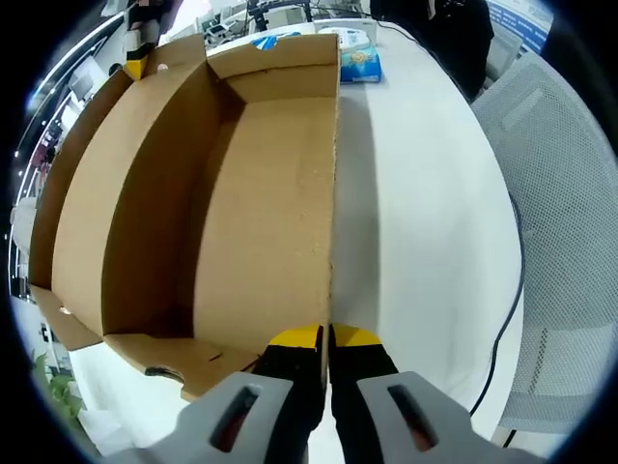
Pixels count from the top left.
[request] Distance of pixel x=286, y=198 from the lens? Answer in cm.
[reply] Approximately 17.3 centimeters.
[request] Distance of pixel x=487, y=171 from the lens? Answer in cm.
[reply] Approximately 16.3 centimeters.
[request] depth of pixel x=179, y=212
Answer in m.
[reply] 0.163 meters.
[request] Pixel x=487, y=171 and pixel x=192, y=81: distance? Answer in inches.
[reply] ~13.4 inches
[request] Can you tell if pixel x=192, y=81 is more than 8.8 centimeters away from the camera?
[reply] yes
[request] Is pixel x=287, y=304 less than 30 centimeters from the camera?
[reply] yes
